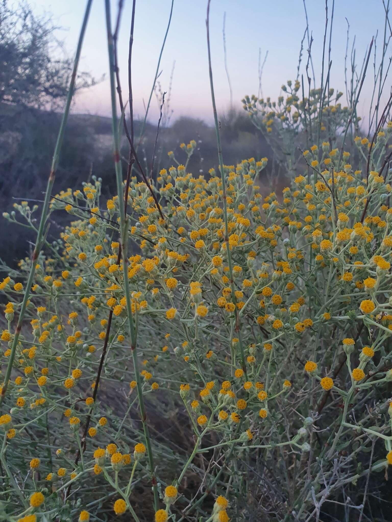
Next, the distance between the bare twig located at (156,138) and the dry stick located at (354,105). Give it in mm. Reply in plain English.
The bare twig located at (156,138) and the dry stick located at (354,105) are 219 mm apart.
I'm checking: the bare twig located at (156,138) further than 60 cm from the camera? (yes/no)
no
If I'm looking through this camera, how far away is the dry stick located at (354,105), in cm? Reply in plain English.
The camera is separated from the dry stick located at (354,105) by 48.3 cm.
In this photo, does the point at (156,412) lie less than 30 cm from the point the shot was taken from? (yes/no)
no
